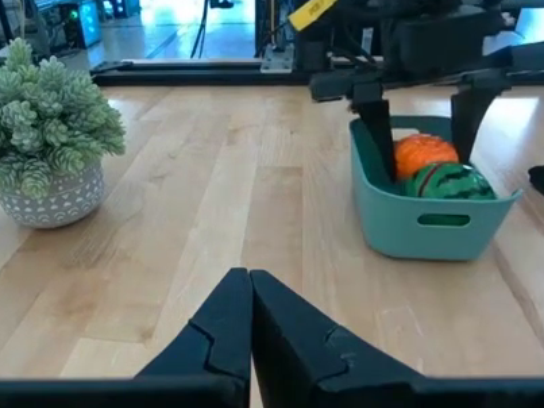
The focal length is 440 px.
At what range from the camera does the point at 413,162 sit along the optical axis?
37.7 centimetres

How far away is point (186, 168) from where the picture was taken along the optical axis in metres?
0.476

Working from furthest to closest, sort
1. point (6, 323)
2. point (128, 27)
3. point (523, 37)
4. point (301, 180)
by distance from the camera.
point (128, 27) > point (523, 37) > point (301, 180) > point (6, 323)

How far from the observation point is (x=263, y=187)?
0.443m

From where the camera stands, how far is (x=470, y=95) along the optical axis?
0.374 meters

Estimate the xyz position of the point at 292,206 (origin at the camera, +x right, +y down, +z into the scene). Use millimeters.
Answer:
(17, 2, 413)

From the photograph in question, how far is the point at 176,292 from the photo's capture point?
31.0 centimetres

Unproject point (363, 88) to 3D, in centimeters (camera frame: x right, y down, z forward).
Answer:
(7.2, -9.3, 36.8)

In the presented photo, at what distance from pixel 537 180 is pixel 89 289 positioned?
0.411 meters

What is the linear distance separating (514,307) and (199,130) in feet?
1.305

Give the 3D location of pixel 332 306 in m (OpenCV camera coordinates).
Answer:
(0.040, 0.070, 0.305)

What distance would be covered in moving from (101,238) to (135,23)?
204.17 inches

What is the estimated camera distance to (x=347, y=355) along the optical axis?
66 mm

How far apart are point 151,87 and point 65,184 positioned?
435 mm

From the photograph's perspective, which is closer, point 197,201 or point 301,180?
point 197,201

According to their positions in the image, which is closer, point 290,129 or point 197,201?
point 197,201

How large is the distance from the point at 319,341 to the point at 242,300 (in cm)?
2.1

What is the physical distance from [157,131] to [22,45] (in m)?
0.240

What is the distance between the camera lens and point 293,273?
332 mm

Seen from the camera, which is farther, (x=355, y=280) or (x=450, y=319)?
(x=355, y=280)

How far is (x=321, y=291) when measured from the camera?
31.8cm

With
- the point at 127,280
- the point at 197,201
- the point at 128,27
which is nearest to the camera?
the point at 127,280

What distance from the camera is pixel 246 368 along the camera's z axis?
0.203 feet
